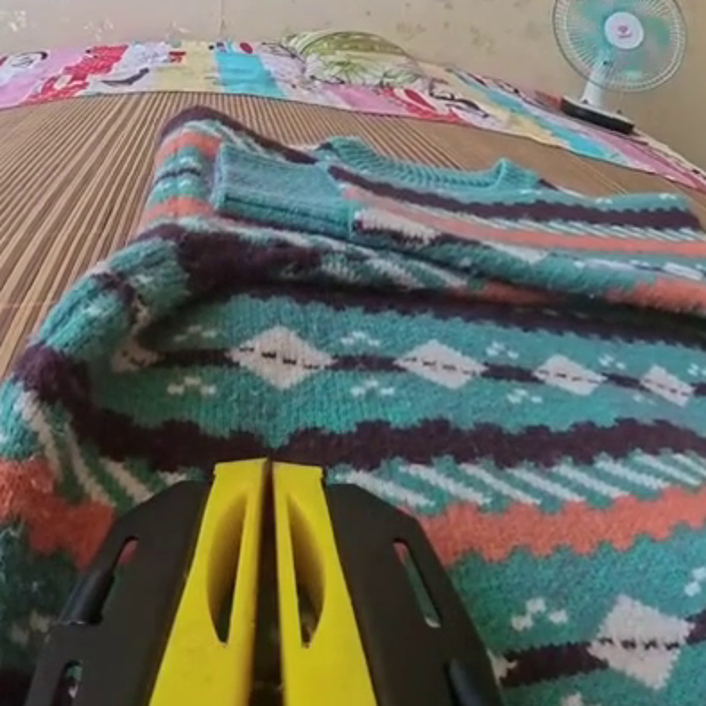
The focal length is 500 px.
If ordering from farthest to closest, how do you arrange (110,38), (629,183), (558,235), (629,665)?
(110,38) → (629,183) → (558,235) → (629,665)

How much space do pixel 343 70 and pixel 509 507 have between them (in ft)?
4.47

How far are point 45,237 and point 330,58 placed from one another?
4.085ft

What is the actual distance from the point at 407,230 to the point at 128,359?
18.8cm

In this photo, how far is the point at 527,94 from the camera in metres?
1.73

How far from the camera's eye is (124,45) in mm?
1458

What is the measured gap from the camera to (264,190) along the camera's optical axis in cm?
34.0

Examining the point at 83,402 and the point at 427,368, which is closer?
the point at 83,402

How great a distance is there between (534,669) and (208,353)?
0.20m

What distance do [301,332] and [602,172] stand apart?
923mm

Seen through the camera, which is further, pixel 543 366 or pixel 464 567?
pixel 543 366

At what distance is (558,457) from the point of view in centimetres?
23.8

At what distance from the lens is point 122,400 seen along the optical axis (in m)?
0.21

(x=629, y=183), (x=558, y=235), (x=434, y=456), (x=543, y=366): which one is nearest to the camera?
(x=434, y=456)

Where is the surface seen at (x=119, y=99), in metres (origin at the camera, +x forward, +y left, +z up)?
(0.787, 0.382, 0.465)

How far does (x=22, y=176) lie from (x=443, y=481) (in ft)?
1.73

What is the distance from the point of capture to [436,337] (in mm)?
299

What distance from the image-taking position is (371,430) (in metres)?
0.23

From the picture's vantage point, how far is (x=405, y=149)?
73.3 cm

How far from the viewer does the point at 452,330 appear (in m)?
0.31

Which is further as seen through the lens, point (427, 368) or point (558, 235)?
point (558, 235)

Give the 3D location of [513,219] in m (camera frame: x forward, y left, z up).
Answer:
(0.452, -0.145, 0.124)

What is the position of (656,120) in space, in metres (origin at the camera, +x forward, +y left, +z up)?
(1.858, -1.266, 1.021)
